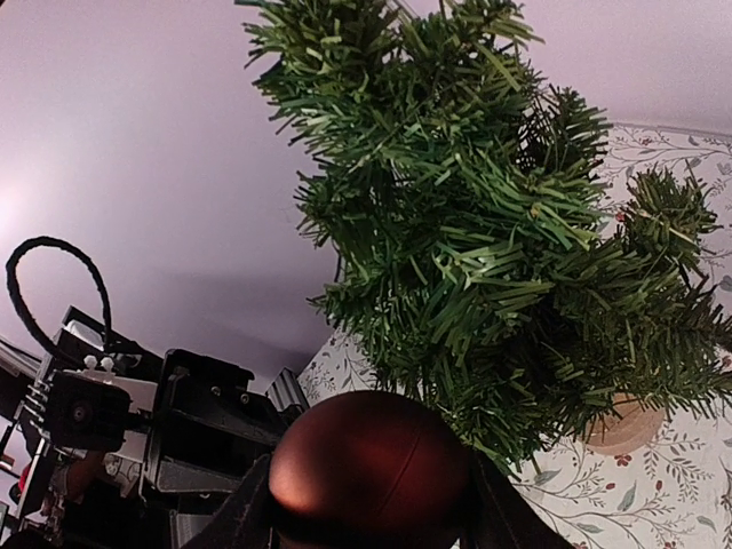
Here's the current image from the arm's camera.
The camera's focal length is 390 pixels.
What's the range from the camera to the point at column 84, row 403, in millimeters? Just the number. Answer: 144
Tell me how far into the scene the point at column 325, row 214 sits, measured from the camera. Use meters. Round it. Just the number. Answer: 0.13
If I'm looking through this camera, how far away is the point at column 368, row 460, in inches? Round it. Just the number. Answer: 3
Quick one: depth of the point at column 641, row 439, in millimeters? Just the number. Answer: 287
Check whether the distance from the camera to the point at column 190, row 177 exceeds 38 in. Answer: no
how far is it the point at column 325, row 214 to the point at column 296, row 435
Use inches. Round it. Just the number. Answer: 3
